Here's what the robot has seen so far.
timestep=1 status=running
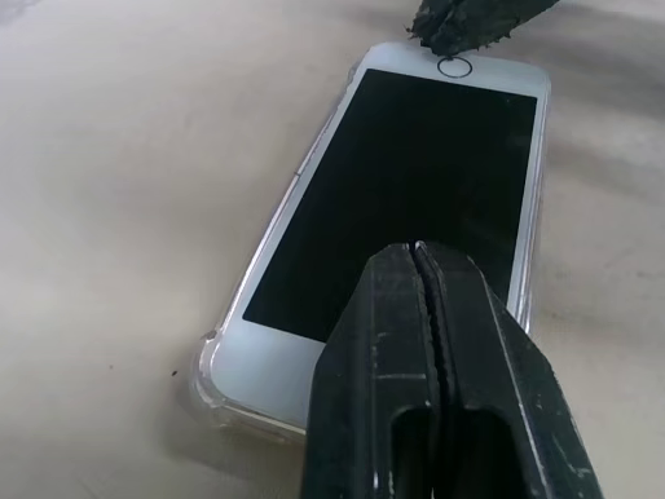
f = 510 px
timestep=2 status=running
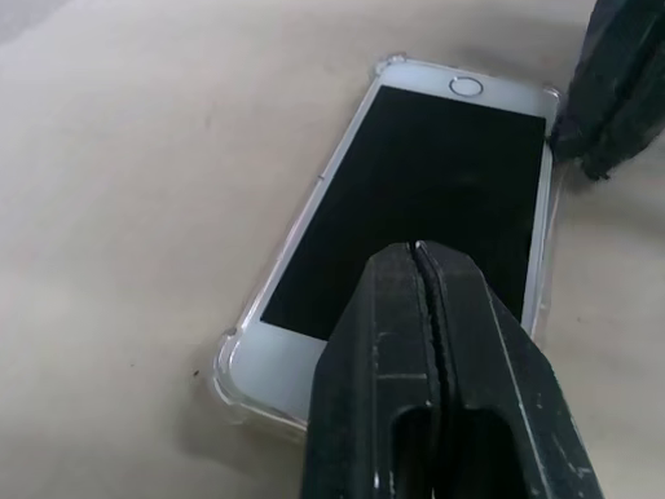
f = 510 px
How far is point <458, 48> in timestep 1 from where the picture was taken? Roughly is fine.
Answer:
Estimated at 6 in.
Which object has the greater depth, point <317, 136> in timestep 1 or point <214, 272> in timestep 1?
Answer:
I'd go with point <317, 136> in timestep 1.
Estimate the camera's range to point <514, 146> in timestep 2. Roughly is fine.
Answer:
The depth is 5 in.
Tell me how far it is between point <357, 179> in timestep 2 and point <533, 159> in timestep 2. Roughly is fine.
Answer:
I'd say 2 in.
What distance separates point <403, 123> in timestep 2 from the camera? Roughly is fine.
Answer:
It's about 6 in away.
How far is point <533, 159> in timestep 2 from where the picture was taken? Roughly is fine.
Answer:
That's 5 in.
